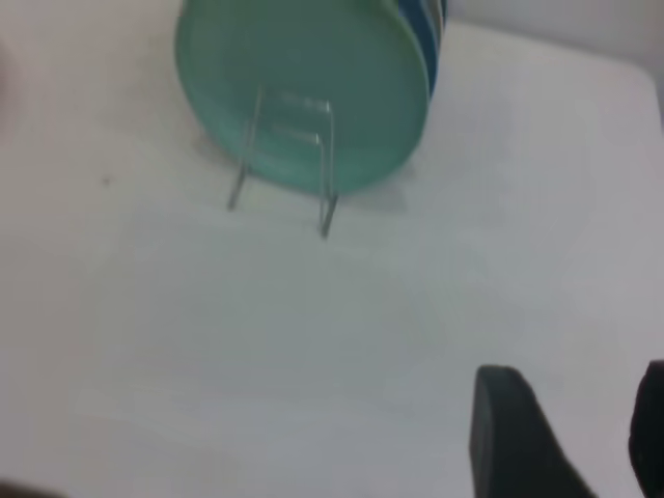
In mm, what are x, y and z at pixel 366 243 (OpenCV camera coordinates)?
(34, -9, 535)

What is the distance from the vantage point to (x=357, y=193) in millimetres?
565

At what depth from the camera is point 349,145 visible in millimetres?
527

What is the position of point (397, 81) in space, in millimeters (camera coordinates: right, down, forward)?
(53, -129, 470)

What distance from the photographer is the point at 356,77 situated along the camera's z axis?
0.478m

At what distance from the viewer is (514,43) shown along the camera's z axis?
0.718m

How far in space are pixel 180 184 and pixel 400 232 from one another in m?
0.195

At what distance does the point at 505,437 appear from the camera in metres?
0.097

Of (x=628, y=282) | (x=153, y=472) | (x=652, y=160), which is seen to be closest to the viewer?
(x=153, y=472)

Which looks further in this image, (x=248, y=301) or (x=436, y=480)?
(x=248, y=301)

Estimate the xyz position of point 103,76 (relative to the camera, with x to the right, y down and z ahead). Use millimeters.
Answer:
(-212, -169, 603)

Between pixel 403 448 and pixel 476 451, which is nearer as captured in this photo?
pixel 476 451

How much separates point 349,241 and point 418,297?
0.076m

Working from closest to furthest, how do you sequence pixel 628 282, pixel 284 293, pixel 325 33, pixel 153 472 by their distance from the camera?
1. pixel 153 472
2. pixel 325 33
3. pixel 284 293
4. pixel 628 282

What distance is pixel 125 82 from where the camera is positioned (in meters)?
0.602

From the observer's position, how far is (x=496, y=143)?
2.045 ft

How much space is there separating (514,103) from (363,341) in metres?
0.332

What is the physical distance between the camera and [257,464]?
42.2cm

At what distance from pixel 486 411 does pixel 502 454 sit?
1.9 centimetres

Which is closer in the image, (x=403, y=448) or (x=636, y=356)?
(x=403, y=448)

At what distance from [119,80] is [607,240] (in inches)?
18.66

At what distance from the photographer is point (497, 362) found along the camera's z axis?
48.8cm

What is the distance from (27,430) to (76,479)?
0.158ft
